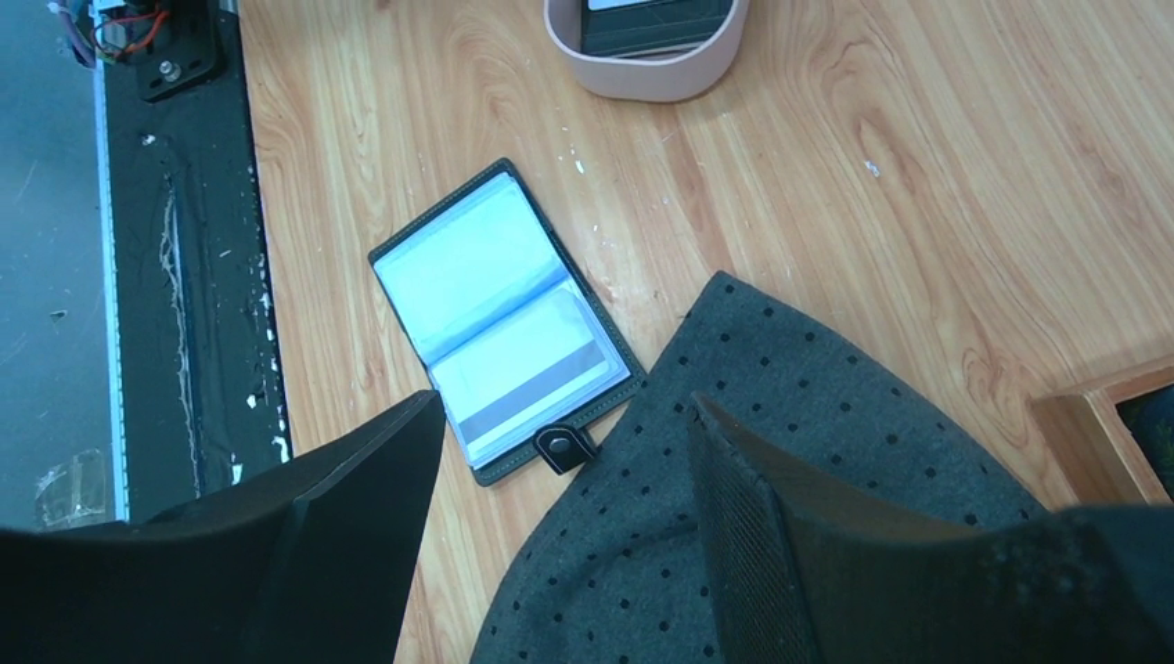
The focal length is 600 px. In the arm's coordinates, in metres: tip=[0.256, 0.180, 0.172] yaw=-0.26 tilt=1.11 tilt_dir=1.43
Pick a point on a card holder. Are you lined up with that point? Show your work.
Card holder: pixel (593, 408)
Going straight down, the gripper lands at: (639, 436)
Gap right in the picture: about -0.024 m
Gap up in the picture: about 0.014 m
Picture right, in the arm's axes = (cos(yaw), sin(yaw)) = (cos(-0.26), sin(-0.26)) = (0.966, -0.257)
Picture up, in the arm's axes = (-sin(yaw), cos(yaw)) = (0.257, 0.966)
Move = gap right * picture right + gap up * picture up = -0.024 * (0.966, -0.257) + 0.014 * (0.257, 0.966) = (-0.020, 0.020) m
New position = tip + move = (0.256, 0.180) + (-0.020, 0.020) = (0.236, 0.200) m
Distance to move = sqrt((-0.020)^2 + 0.020^2) = 0.028 m
Lined up (within 0.02 m)? 0.028 >= 0.02, so no
